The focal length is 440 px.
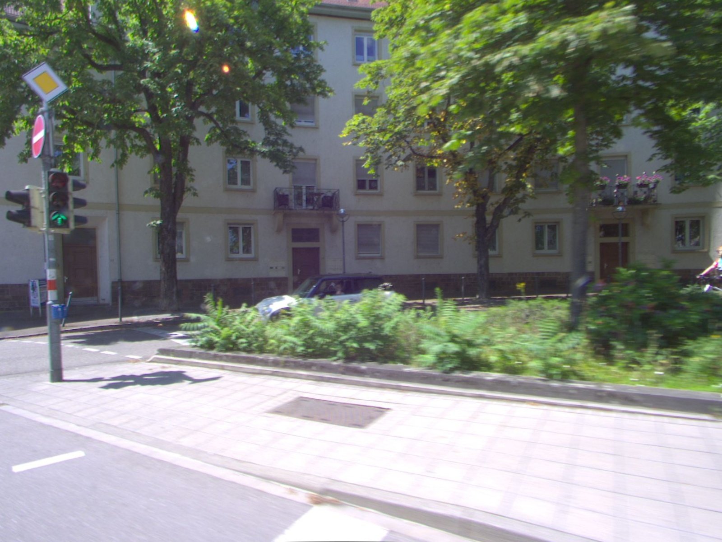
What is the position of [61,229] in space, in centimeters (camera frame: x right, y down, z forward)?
(-441, -58, 634)

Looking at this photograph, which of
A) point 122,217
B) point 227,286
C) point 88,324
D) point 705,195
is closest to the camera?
point 88,324

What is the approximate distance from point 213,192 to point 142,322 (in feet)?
25.9

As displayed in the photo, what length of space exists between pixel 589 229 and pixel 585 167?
39.4 inches

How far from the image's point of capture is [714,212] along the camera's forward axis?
21577mm

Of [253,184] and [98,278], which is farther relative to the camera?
[253,184]

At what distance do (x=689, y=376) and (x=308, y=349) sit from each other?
15.3 feet

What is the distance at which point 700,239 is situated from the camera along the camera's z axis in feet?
71.6

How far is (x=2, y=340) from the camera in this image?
34.6ft

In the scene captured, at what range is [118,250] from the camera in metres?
17.7

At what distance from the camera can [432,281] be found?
73.6 feet

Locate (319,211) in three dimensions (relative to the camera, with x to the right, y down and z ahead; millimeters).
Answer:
(-1921, -2623, 20303)

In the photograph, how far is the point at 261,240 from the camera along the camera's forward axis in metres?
20.4

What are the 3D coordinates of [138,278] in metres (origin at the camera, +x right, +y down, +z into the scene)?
(-9.32, 0.32, 18.15)

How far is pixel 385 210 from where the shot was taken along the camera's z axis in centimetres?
2207

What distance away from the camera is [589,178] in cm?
752

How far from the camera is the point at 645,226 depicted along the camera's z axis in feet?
72.1

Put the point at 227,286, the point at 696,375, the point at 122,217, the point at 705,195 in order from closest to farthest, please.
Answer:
the point at 696,375 < the point at 122,217 < the point at 227,286 < the point at 705,195

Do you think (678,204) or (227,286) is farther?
(678,204)

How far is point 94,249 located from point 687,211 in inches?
1058

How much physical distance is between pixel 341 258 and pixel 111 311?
10.3 metres

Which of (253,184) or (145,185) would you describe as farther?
(253,184)

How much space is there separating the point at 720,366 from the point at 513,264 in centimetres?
1858
